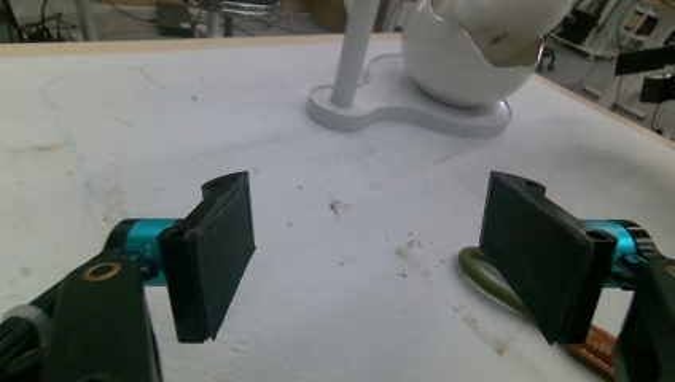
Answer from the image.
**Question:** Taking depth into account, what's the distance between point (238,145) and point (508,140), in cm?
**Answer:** 27.3

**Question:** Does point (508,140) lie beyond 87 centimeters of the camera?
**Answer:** nope

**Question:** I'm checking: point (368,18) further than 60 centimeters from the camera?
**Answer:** nope

